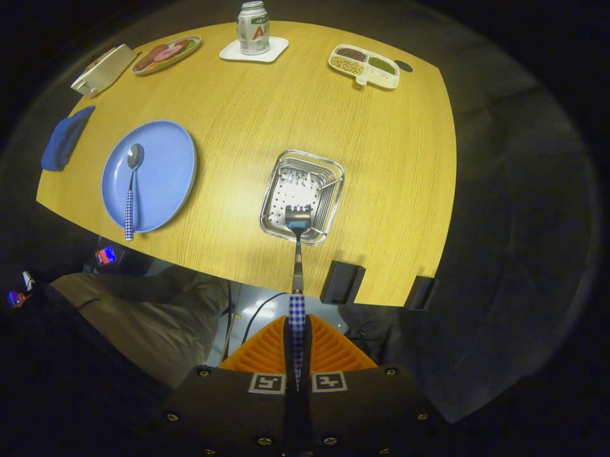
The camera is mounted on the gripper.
deeper object, the table near (396, 158) vs the blue plate near (168, 165): the table
distance from camera to the spoon near (131, 184): 26 centimeters
the blue plate near (168, 165) to the spoon near (131, 184) dist: 8 centimeters
farther-by the point at (399, 198) vs the point at (319, 334): 23 centimeters
